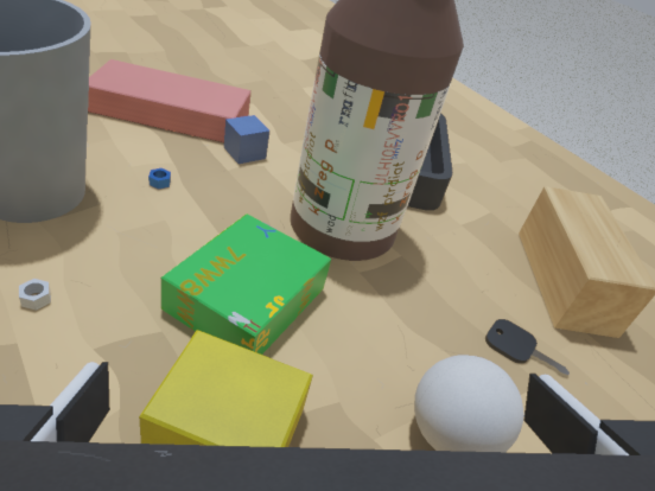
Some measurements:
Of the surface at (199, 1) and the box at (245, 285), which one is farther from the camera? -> That's the surface at (199, 1).
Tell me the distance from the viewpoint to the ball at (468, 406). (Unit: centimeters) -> The camera is 20.8 centimeters from the ball at (468, 406).
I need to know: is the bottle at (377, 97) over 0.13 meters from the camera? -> Yes
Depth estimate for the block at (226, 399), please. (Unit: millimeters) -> About 203 millimeters from the camera.
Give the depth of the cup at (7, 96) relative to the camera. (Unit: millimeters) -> 235 millimeters or so.
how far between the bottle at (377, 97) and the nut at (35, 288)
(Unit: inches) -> Estimated: 7.3 inches.
